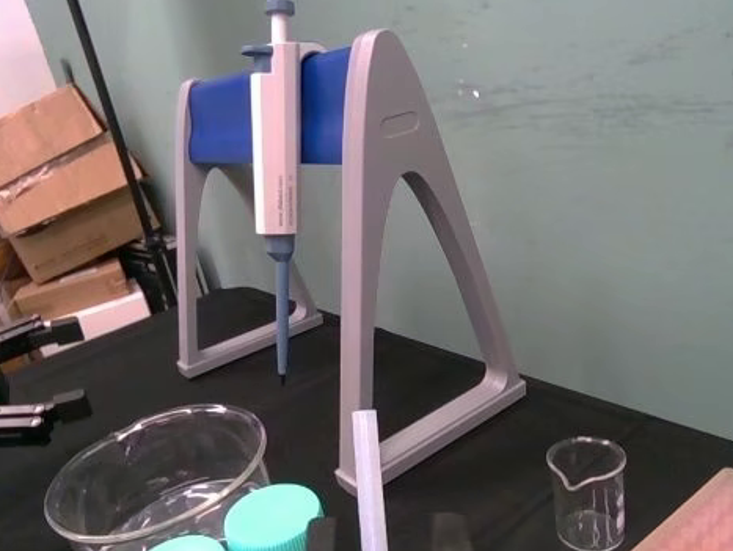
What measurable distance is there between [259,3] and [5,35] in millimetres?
1778

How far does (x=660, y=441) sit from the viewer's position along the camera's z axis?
39.4cm

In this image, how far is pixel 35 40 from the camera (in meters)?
2.42

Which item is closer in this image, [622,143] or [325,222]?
[622,143]

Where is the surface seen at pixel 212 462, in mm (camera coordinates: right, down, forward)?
(-75, 91, 292)

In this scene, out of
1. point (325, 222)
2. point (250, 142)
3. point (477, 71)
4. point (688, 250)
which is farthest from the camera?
point (325, 222)

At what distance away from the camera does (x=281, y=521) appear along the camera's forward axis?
0.20 m

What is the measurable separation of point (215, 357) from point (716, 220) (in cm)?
51.3

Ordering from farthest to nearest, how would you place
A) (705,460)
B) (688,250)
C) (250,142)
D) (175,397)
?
(688,250) → (175,397) → (250,142) → (705,460)

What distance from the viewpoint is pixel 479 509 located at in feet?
1.20

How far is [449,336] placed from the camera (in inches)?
39.55

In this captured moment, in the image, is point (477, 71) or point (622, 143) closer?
point (622, 143)

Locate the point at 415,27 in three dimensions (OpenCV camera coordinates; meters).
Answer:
(0.063, -0.325, 0.840)

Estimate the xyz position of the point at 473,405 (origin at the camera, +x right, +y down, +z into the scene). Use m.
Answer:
(0.078, 0.096, 0.451)

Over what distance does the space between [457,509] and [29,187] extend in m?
1.68

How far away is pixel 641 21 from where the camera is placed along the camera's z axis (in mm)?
611

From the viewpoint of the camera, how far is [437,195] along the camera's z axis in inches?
15.58

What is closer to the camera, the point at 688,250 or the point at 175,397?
the point at 175,397

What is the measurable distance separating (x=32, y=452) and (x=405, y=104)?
44.2 centimetres

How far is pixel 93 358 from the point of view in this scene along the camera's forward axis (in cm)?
71.2

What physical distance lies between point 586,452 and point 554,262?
0.48 m

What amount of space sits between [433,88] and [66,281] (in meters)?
1.32

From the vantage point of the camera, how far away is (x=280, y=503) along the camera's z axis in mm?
210
